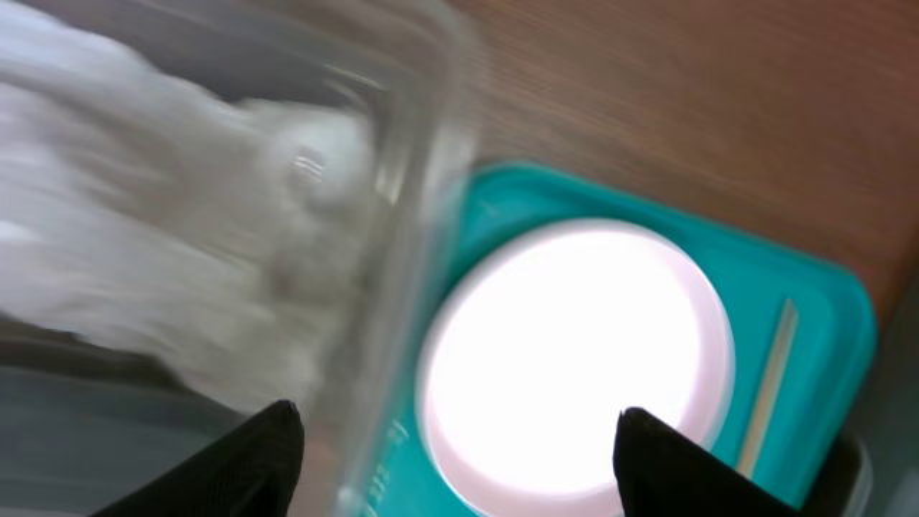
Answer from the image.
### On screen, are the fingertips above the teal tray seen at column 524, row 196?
No.

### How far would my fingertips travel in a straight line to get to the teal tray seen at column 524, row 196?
It measures 17.5 centimetres.

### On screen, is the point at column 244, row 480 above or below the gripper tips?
The point at column 244, row 480 appears below the gripper tips in the image.

